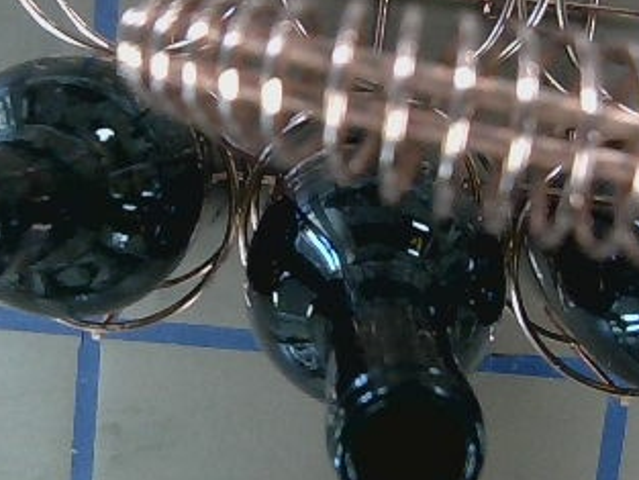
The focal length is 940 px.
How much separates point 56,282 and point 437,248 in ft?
0.311

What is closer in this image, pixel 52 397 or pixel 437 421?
pixel 437 421

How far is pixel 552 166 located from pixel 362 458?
7.8cm

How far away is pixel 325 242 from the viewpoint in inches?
9.08

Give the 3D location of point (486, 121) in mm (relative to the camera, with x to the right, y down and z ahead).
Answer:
(17, -12, 93)

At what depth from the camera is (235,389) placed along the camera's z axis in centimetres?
42.6

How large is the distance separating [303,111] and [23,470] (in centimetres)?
38.7

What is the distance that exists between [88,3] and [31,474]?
21.4 centimetres

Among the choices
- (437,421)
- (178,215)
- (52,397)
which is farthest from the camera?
(52,397)

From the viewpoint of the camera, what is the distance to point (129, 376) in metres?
0.426

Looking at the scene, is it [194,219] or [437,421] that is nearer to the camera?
[437,421]

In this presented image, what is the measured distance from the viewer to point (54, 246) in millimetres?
185

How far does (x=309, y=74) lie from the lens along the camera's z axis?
0.294 feet

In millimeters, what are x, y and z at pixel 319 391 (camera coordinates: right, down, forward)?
(0, 39, 244)

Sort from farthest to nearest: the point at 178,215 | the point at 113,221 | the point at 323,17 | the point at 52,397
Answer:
the point at 52,397
the point at 323,17
the point at 178,215
the point at 113,221

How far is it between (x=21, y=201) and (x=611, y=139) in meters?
0.105

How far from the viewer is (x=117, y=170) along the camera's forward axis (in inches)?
8.92

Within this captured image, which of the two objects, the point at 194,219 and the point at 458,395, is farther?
the point at 194,219

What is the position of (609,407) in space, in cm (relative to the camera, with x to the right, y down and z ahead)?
(12.9, 7.5, 42.5)

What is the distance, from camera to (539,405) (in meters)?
0.426

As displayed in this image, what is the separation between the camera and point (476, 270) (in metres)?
0.232

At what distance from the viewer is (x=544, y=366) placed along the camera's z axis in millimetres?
421
